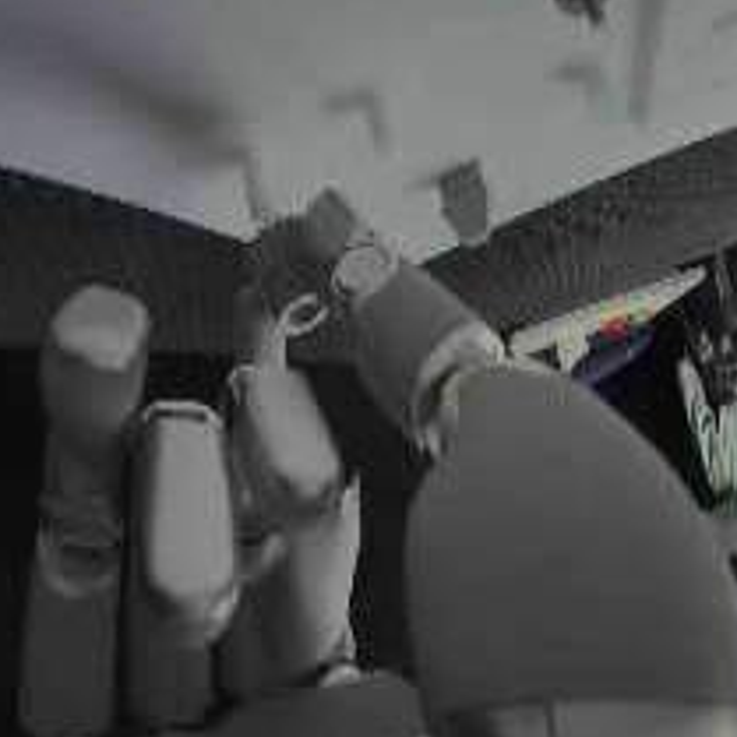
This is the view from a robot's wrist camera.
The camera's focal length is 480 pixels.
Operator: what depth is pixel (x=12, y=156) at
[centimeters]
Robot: 9.7
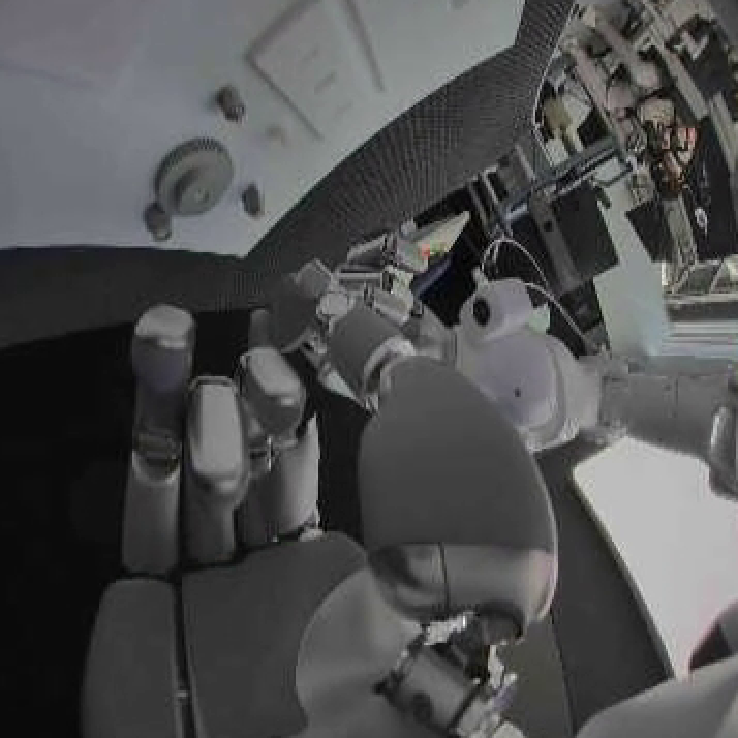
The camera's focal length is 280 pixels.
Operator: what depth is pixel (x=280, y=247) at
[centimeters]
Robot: 37.9
